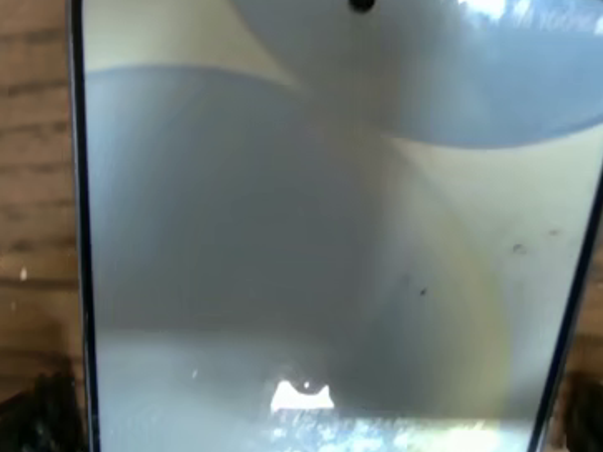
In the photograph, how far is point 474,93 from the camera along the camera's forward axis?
77 mm

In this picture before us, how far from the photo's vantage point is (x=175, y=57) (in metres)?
0.078

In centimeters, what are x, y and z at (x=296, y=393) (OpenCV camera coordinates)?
(-0.1, 2.8, 9.2)

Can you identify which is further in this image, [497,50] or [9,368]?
[9,368]

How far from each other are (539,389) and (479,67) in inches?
2.22

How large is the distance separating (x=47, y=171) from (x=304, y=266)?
42mm

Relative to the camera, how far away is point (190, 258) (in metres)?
0.086

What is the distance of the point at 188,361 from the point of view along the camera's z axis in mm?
92

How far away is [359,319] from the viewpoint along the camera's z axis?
8.8 cm

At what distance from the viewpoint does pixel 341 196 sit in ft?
0.270

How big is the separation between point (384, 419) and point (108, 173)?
0.201 ft

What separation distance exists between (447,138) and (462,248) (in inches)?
0.69

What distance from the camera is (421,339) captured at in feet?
0.292

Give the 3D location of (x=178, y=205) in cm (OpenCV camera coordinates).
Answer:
(-1.9, -0.3, 8.4)

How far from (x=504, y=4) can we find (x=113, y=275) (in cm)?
7.1

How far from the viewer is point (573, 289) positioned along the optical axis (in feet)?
0.285

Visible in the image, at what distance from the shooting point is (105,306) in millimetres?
90

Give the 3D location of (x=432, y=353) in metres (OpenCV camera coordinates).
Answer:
(0.022, 0.021, 0.090)

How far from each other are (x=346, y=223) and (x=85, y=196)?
0.041 m
